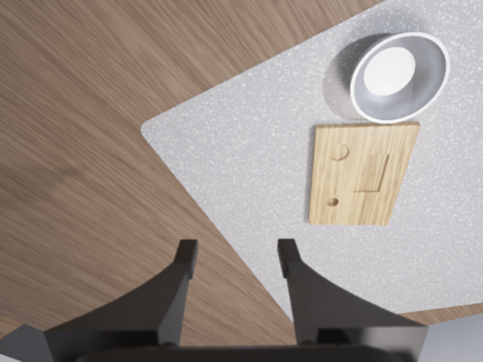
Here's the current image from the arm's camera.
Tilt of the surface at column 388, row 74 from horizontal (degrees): 0 deg
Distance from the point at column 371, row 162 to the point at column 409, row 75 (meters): 0.11 meters
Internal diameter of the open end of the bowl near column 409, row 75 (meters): 0.08 meters
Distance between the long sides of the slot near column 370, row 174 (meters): 0.03 meters
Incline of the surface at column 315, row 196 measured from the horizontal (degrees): 1 deg
